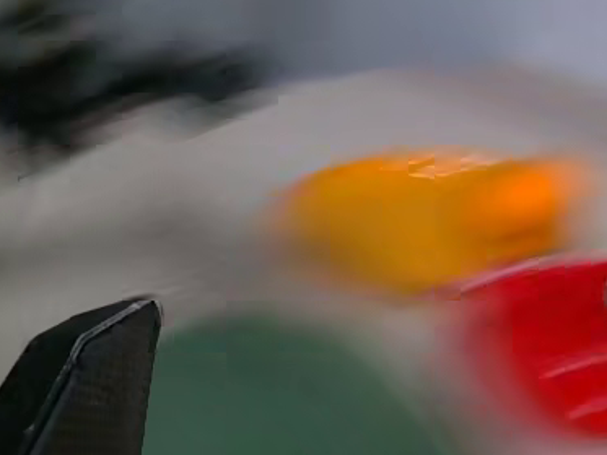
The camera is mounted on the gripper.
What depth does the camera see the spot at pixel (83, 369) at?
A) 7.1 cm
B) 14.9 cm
A

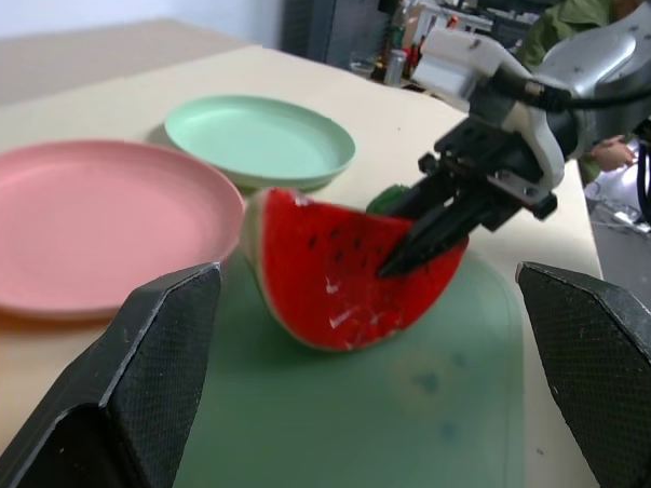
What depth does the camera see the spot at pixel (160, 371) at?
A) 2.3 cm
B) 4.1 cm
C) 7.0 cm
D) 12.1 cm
C

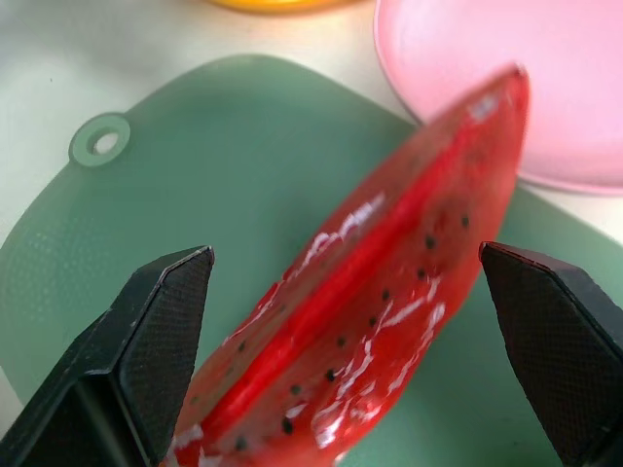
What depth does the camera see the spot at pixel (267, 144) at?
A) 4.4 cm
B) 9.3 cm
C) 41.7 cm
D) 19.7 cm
D

